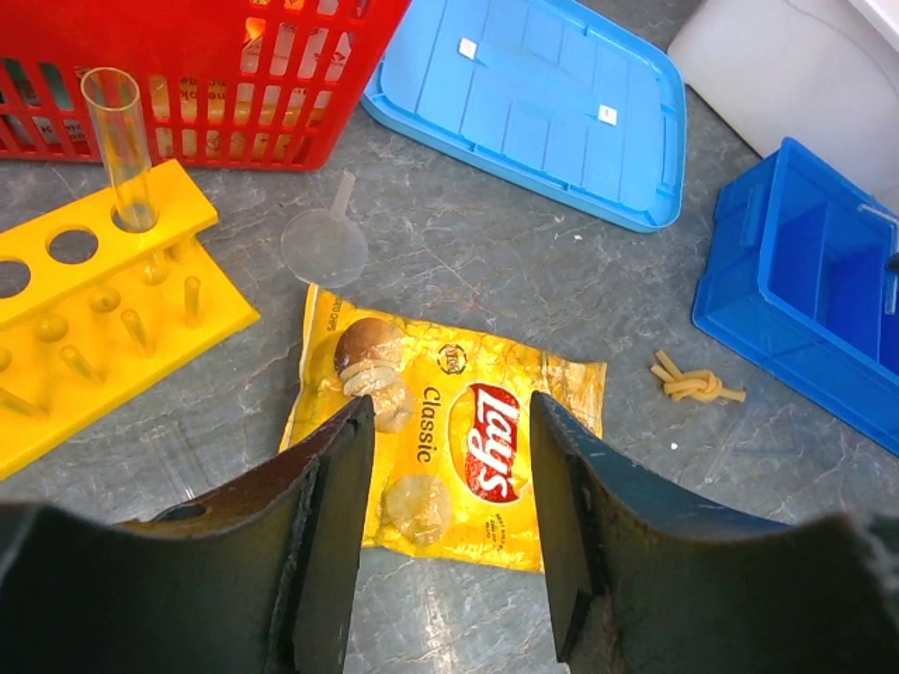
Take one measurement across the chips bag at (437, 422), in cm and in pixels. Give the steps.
Actual size: about 16.2 cm
Edge pixels: (403, 552), (463, 330)
Size in the image = sqrt((463 - 403)^2 + (552 - 330)^2) = 230 px
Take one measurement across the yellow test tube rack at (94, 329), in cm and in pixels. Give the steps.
Actual size: about 11.1 cm
Edge pixels: (30, 221), (138, 392)
Size in the image = sqrt((138 - 30)^2 + (392 - 221)^2) = 202 px
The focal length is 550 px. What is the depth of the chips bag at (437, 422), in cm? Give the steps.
Distance from the camera = focal length * actual size / size in the image = 550 * 16.2 / 230 = 38.7 cm
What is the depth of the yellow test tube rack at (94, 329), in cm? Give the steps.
Distance from the camera = focal length * actual size / size in the image = 550 * 11.1 / 202 = 30.2 cm
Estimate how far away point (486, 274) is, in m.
0.456
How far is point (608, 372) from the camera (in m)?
0.473
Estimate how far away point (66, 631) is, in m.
0.037
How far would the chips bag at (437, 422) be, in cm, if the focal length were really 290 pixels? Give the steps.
Distance from the camera = focal length * actual size / size in the image = 290 * 16.2 / 230 = 20.4 cm
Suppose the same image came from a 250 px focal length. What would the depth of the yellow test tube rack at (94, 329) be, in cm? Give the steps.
Distance from the camera = focal length * actual size / size in the image = 250 * 11.1 / 202 = 13.7 cm
